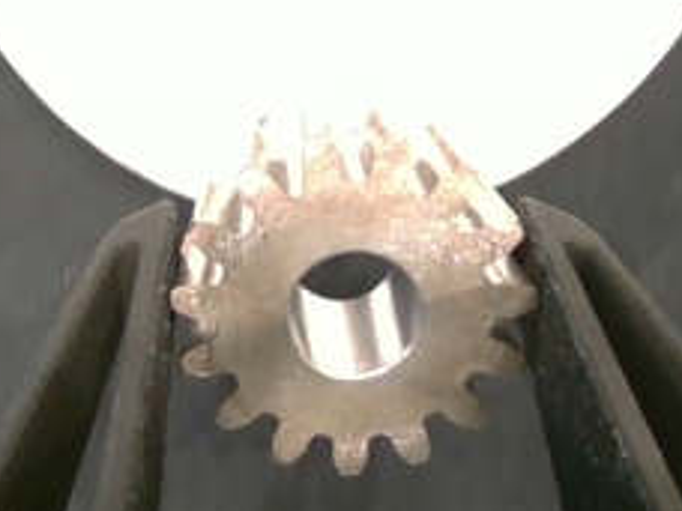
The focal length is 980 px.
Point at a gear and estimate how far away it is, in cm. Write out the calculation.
Position in the image: (336, 354)
Opposite edges: (184, 262), (499, 322)
Span in pixels = √((499 − 184)² + (322 − 262)²) = 321 px
Real span ≈ 3.6 cm
Depth = focal length × real span / span in pixels = 980 × 3.6 / 321 = 11.0 cm
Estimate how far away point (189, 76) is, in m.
0.166
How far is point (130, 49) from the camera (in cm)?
16.6
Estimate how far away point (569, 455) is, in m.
0.097
